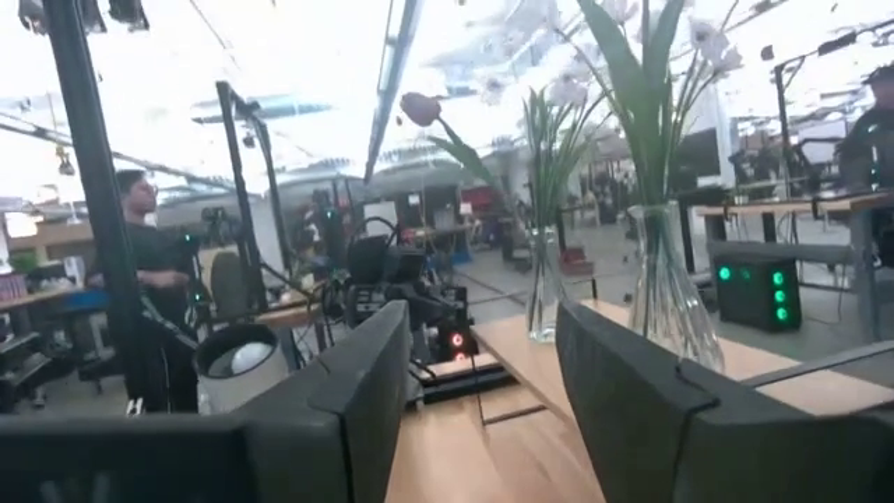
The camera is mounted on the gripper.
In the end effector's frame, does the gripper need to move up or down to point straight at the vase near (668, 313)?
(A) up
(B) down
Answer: B
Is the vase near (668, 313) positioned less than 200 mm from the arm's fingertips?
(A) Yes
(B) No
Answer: B
